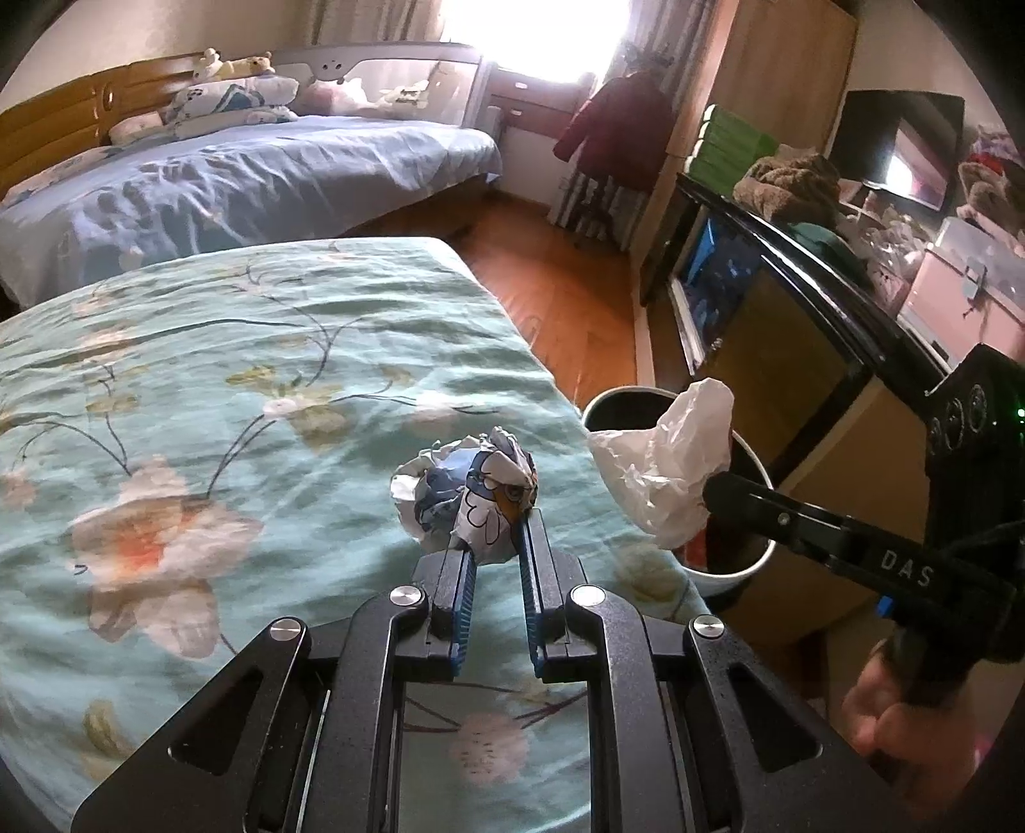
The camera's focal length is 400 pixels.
> Grasp planning: width of the cartoon-printed wrapper near column 467, row 490 (millimetres)?
43 millimeters.
> I'd like the distance from the camera to the teal flowered bedspread near column 208, row 423. In millimetres, please.
178 millimeters.
> Next, the distance between the cartoon-printed wrapper near column 467, row 490 and the teal flowered bedspread near column 208, row 423. In millimetres, please.
166 millimeters.
